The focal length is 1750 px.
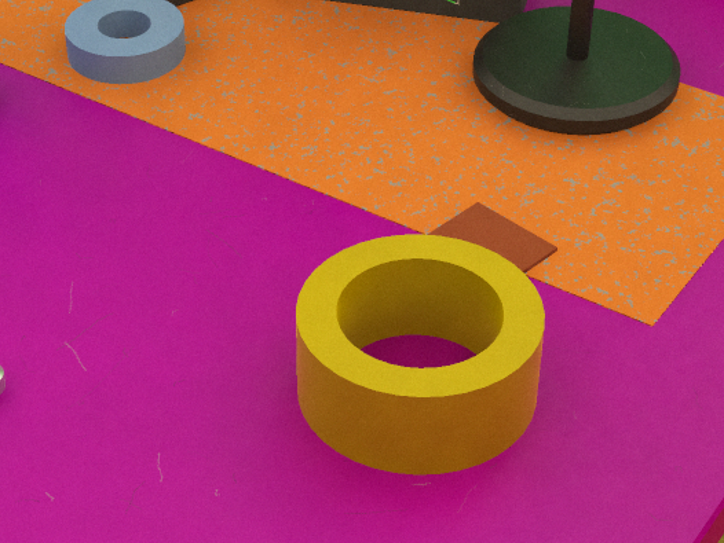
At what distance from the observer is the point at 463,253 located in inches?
32.53

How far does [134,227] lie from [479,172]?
19.0 centimetres

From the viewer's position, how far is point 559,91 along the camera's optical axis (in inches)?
38.78

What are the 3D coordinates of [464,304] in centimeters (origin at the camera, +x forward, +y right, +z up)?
(83.1, 4.9, -1.6)

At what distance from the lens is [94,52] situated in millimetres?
1010

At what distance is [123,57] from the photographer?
1.008m

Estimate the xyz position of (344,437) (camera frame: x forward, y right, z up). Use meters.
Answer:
(0.782, -0.008, -0.075)

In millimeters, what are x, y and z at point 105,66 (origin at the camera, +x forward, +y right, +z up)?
(1013, -149, 119)

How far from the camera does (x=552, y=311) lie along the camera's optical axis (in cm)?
86.8

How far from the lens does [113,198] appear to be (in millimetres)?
936

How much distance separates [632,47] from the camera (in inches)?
40.19

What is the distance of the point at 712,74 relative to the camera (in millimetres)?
1033

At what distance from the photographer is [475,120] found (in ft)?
3.262
